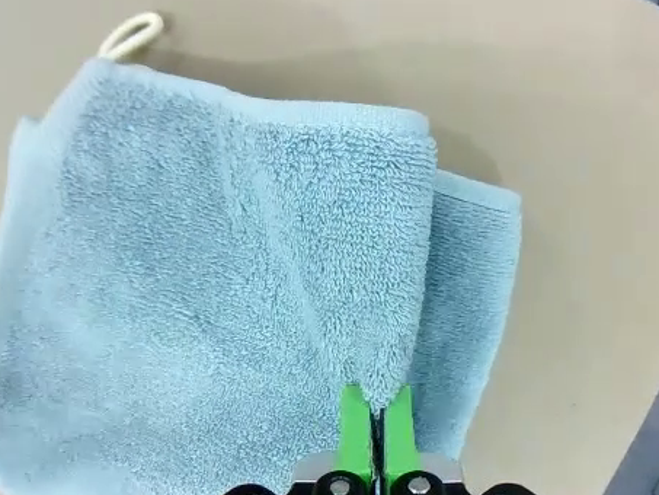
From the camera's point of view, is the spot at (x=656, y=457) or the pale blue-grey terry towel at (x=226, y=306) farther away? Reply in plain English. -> That's the spot at (x=656, y=457).
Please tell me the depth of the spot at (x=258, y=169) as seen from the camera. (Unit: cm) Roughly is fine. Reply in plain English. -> 17 centimeters, roughly.
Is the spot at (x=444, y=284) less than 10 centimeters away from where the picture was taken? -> no
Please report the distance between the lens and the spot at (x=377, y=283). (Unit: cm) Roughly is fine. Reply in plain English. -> About 16 centimeters.
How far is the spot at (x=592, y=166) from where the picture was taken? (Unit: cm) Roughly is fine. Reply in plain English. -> It's 20 centimeters away.
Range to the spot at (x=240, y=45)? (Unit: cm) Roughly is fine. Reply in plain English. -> That's 21 centimeters.
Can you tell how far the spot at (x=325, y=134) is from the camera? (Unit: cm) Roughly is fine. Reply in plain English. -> 16 centimeters or so.
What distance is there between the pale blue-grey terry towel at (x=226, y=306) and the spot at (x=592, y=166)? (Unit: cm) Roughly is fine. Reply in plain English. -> They're about 15 centimeters apart.
